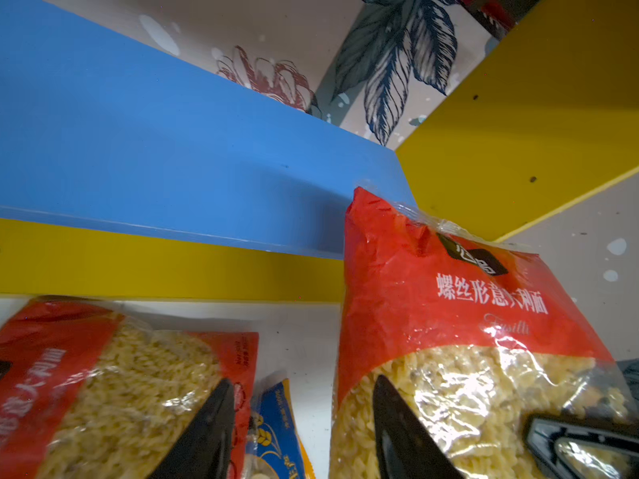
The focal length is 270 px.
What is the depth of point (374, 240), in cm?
16.6
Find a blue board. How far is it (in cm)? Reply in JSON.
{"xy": [78, 130], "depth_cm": 19.4}
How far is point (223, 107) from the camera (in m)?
0.283
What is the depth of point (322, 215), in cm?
28.1
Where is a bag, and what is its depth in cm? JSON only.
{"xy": [462, 320], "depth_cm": 14.3}
